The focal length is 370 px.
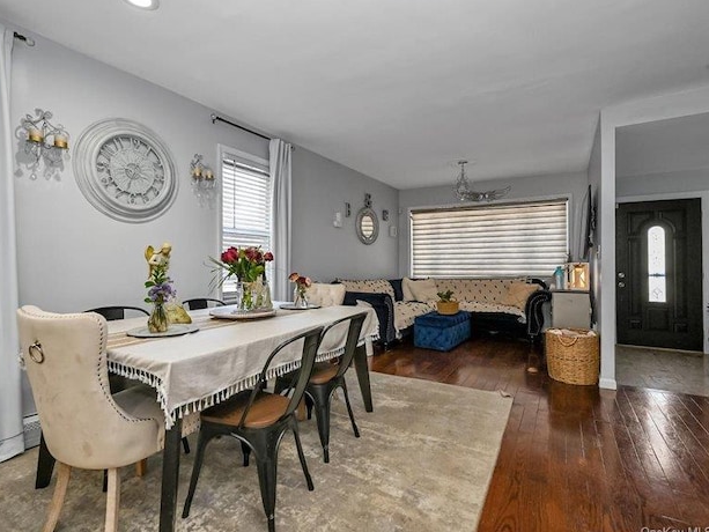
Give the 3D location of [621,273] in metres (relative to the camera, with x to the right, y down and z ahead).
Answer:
(3.77, 0.10, 5.34)

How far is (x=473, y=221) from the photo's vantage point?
675cm

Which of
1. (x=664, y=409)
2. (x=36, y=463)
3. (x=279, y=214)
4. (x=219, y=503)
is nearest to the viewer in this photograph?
(x=219, y=503)

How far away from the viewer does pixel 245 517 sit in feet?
5.50

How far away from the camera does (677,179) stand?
16.5ft

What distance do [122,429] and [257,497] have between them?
77 centimetres

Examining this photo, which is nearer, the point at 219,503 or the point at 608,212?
the point at 219,503

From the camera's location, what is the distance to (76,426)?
138cm

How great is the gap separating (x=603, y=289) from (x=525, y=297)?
6.95ft

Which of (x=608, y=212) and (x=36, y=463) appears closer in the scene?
(x=36, y=463)

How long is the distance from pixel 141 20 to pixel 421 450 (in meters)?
3.12

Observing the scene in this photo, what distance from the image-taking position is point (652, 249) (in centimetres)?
515

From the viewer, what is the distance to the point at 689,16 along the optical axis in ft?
7.27

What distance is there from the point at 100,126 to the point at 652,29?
3.77 metres

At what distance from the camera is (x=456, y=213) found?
6879mm

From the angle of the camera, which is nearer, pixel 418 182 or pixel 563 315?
pixel 563 315

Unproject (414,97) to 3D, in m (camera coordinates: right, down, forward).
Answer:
(0.53, -1.50, 3.32)

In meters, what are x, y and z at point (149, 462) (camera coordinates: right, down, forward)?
(-1.19, 1.14, 2.15)

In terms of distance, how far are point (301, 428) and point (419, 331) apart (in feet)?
8.88

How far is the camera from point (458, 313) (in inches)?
210

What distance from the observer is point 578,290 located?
14.6ft

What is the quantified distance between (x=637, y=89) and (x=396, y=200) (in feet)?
14.7

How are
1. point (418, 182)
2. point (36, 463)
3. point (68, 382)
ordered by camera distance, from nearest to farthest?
point (68, 382)
point (36, 463)
point (418, 182)
